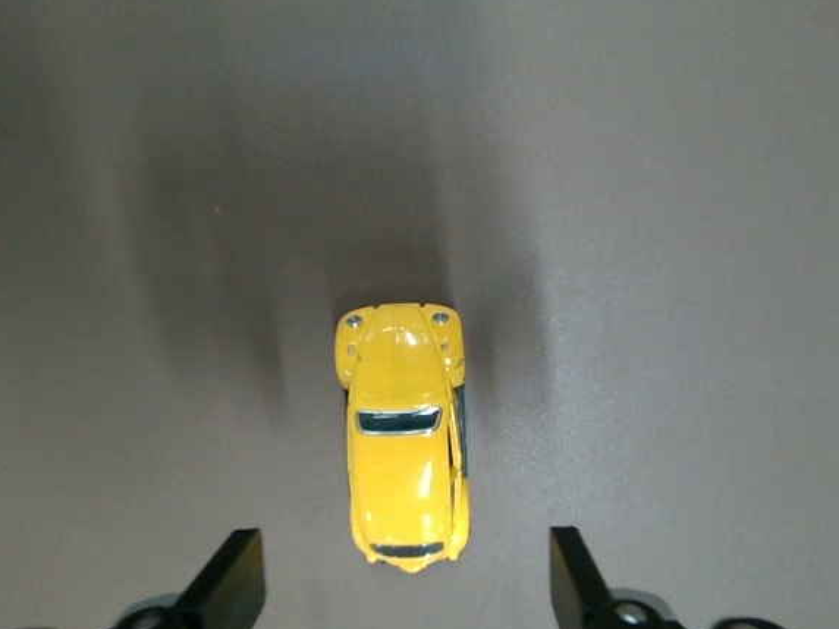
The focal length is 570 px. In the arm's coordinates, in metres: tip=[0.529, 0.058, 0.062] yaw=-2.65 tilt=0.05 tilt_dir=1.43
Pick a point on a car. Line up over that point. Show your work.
Car: at (404, 453)
Going straight down, the gripper lands at: (413, 506)
Offset right in the picture ≈ -0.003 m
Offset up in the picture ≈ 0.018 m
Picture right, in the arm's axes = (cos(yaw), sin(yaw)) = (cos(-2.65), sin(-2.65)) = (-0.882, -0.472)
Picture up, in the arm's axes = (-sin(yaw), cos(yaw)) = (0.472, -0.882)
Move = offset right × picture right + offset up × picture up = -0.003 × (-0.882, -0.472) + 0.018 × (0.472, -0.882) = (0.011, -0.014) m
Goal = tip + move = (0.529, 0.058) + (0.011, -0.014) = (0.540, 0.044) m
Distance to move = √(0.011² + (-0.014)²) = 0.018 m
Already lined up (within 0.02 m)? 0.018 < 0.02, so yes
